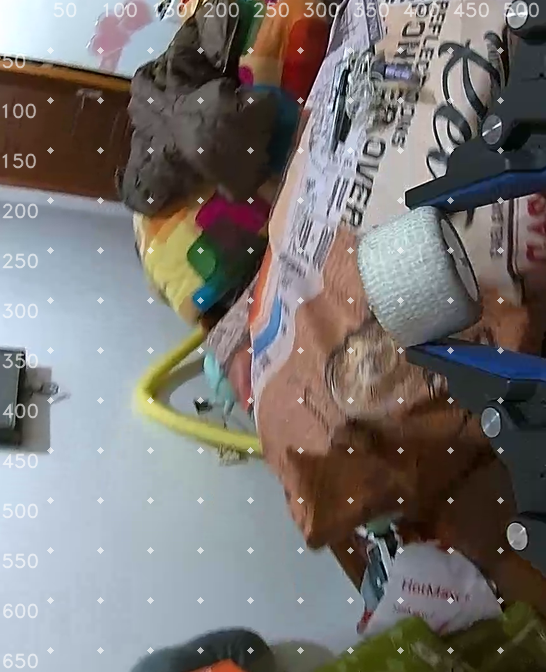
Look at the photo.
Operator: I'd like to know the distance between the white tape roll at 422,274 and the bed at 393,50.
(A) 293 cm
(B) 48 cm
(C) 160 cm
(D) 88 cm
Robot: B
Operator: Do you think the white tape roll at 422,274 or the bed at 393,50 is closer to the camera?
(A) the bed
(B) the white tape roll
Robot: B
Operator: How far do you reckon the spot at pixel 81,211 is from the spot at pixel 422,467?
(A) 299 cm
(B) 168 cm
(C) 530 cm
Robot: A
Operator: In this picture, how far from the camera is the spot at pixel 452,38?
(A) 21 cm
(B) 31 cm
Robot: B
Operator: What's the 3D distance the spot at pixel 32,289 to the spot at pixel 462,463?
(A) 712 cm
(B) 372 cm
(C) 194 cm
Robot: C
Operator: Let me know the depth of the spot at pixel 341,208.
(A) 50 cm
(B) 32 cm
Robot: A
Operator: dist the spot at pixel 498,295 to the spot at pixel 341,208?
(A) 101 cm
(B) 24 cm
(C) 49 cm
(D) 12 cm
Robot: B
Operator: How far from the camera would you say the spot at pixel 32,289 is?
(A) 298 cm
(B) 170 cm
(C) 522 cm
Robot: B
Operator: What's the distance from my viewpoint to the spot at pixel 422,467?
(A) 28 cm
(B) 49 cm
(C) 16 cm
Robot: B
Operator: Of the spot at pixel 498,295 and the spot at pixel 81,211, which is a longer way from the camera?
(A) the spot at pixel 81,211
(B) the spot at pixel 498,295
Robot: A
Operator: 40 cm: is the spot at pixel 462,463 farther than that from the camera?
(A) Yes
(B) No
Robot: A
